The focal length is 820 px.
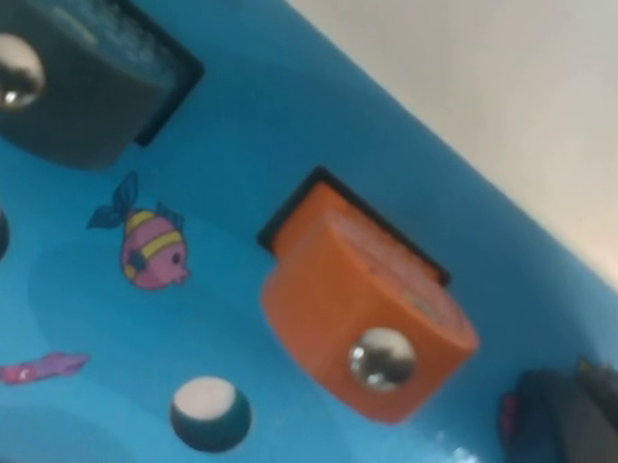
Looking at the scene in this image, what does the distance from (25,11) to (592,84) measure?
7.9 cm

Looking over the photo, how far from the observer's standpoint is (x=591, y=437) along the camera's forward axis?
0.083 meters

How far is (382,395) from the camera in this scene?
0.087 metres

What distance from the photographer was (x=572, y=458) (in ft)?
0.258

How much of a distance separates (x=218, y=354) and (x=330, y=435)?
22mm

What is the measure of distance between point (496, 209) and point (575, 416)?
37mm

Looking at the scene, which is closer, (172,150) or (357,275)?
(357,275)

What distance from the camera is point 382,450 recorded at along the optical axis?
127 millimetres

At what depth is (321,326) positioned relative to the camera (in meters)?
0.088

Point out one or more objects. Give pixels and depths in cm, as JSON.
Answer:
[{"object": "grey peg block", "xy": [50, 64], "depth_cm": 8.1}, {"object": "orange peg block", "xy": [369, 307], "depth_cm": 8.6}]

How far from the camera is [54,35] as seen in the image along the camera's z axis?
8.0 cm

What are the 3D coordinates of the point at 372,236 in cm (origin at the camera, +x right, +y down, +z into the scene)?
(0.8, 0.1, 10.8)

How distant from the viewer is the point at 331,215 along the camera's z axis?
0.330 feet

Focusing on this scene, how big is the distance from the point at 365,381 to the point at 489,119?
5.2cm

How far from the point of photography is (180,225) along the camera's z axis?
4.72 inches

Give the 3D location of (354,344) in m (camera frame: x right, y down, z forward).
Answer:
(0.005, 0.012, 0.086)

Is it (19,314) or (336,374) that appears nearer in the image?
(336,374)
